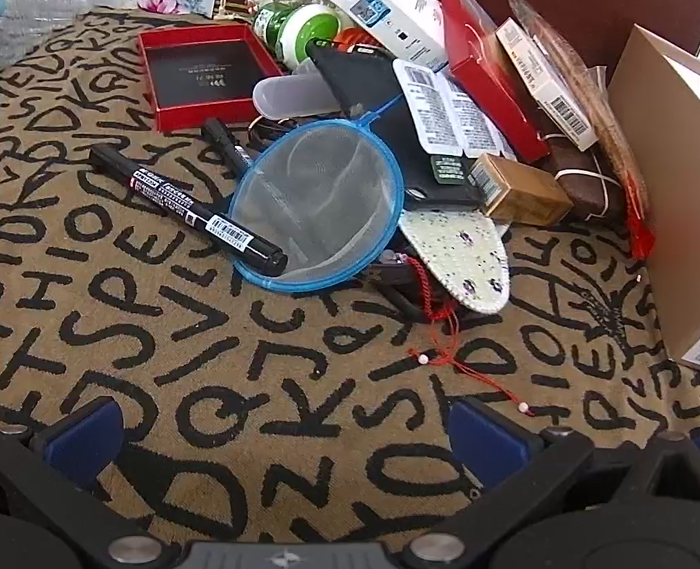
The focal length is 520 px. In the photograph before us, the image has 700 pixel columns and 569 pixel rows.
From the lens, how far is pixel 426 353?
232mm

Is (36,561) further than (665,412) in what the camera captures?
No

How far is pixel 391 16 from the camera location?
0.30m

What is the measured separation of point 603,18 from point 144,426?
49.7 centimetres

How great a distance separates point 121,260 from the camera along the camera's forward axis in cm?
22.5

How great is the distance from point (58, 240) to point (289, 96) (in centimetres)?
15.8

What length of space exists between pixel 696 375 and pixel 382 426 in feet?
0.70

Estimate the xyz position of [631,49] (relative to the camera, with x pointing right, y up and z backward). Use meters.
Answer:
(0.257, 0.204, -0.373)

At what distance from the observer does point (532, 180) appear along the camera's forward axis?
0.29 metres

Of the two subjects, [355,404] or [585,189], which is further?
[585,189]

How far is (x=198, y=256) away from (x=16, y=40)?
29.7cm

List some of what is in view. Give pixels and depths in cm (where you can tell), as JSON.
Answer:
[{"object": "black marker", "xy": [189, 209], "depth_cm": 24.0}, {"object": "red tray", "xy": [210, 74], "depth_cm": 35.3}, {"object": "floral insole", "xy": [461, 257], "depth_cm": 24.9}, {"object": "blue-rimmed net strainer", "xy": [320, 204]}, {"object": "white HP box", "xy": [392, 5], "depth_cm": 29.6}, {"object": "gold box", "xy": [519, 188], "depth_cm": 27.6}]

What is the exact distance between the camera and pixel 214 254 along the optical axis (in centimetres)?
24.2

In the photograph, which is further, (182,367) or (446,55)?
(446,55)

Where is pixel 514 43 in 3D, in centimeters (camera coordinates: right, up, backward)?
(12.6, 17.6, -33.6)

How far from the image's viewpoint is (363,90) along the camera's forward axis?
0.27 meters

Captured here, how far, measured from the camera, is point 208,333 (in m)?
0.21

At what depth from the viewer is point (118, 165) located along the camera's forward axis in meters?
0.26
